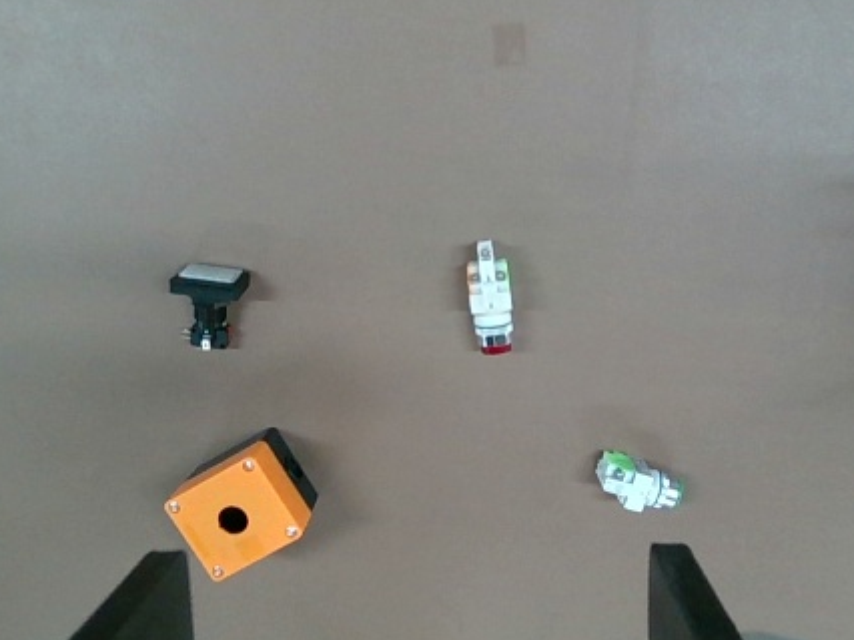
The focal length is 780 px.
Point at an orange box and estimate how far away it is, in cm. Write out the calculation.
Location: (247, 504)
Opposite edges: (186, 538), (301, 474)
Size in pixels = sqrt((301 - 186)**2 + (538 - 474)**2) = 132 px
Real size ~ 9.2 cm
Depth = focal length * real size / size in pixels = 780 * 9.2 / 132 = 54.4 cm
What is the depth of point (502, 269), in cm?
56.5
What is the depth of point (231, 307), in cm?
59.7
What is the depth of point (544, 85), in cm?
56.8
